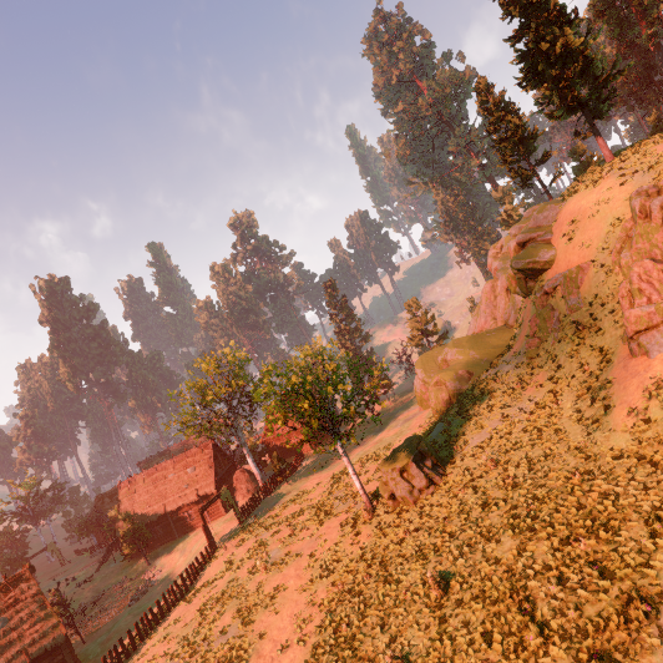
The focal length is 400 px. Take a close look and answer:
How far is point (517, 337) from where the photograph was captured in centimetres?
2939

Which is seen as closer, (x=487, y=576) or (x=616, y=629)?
(x=616, y=629)

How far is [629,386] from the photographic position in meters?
15.4

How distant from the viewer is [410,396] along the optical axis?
58766 millimetres

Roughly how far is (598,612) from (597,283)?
15.7 metres

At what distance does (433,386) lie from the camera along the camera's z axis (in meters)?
35.1

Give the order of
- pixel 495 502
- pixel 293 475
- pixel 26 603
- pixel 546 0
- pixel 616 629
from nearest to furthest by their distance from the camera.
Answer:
1. pixel 616 629
2. pixel 495 502
3. pixel 546 0
4. pixel 26 603
5. pixel 293 475

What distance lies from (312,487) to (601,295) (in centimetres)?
2793

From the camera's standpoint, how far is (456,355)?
35.5 m

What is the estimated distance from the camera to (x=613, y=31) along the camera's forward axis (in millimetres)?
45984

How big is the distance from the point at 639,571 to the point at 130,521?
46068 mm

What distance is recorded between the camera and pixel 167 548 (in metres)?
44.3

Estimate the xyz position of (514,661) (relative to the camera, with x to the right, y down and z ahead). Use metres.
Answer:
(4.69, 8.47, 10.58)

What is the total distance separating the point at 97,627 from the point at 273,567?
23.0m

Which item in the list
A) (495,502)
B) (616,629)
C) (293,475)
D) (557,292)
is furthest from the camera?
(293,475)

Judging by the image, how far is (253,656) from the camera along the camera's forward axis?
18.5 metres

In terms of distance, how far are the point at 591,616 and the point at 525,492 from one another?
5.71 meters

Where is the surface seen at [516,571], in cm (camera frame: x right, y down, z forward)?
(585, 759, 1293)

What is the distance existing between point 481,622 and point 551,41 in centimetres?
3071

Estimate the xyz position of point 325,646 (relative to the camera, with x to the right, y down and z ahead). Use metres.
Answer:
(-0.24, 12.46, 16.22)

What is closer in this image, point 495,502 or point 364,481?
point 495,502

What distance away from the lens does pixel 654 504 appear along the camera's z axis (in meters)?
11.6

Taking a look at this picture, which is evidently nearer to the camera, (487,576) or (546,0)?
(487,576)
